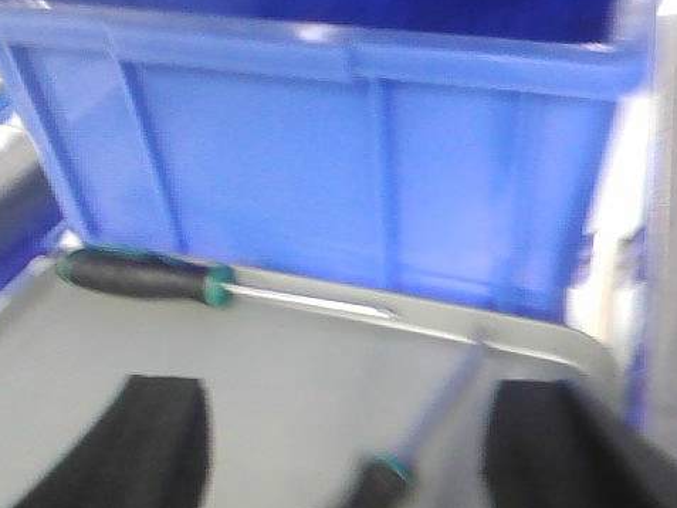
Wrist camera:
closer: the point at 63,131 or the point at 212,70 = The point at 212,70.
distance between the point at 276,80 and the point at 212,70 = 3 cm.
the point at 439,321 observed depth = 38 cm.
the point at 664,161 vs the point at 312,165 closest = The point at 312,165.
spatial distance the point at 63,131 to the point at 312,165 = 16 cm.
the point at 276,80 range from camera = 33 cm.
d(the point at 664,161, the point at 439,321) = 20 cm.
